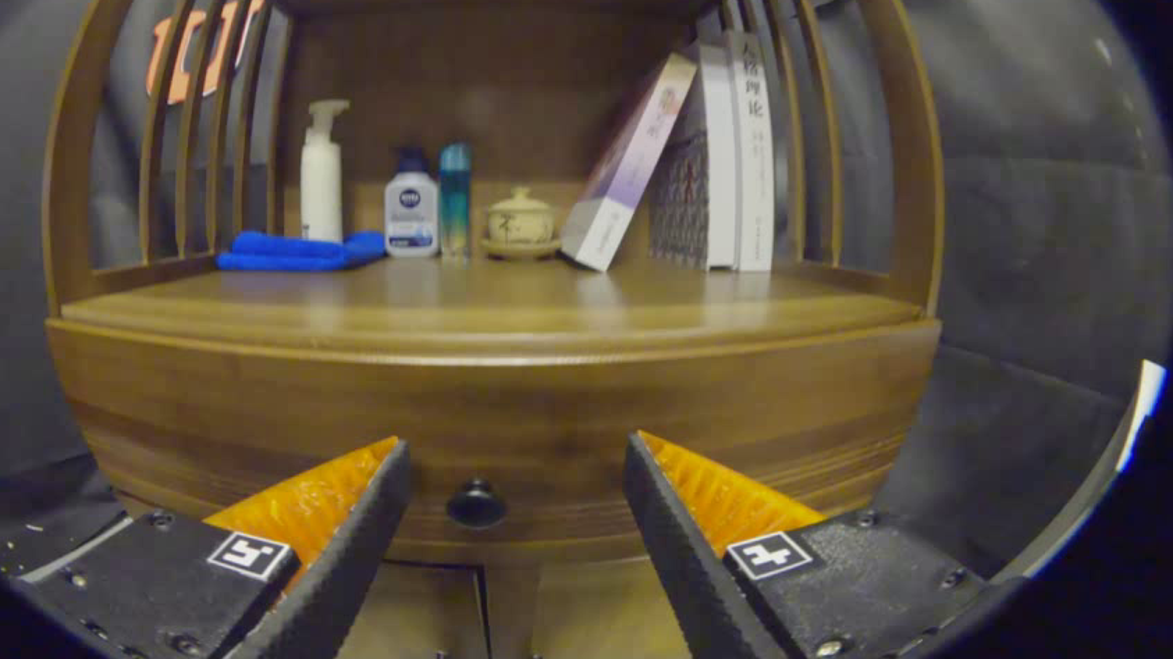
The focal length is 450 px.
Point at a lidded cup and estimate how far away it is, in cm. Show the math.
Position in the image: (522, 221)
Opposite edges: (487, 223), (557, 223)
Span in pixels = 557 - 487 = 70 px
Actual span ≈ 7.7 cm
Distance = focal length × actual span / span in pixels = 450 × 7.7 / 70 = 49.5 cm
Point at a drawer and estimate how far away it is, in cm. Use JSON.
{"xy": [498, 424], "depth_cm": 15.8}
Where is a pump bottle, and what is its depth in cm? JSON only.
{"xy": [322, 173], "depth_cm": 46.8}
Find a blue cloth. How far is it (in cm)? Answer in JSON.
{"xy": [297, 252], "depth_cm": 37.6}
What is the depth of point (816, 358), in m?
0.163
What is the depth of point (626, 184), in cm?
39.2
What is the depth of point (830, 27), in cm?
71.2
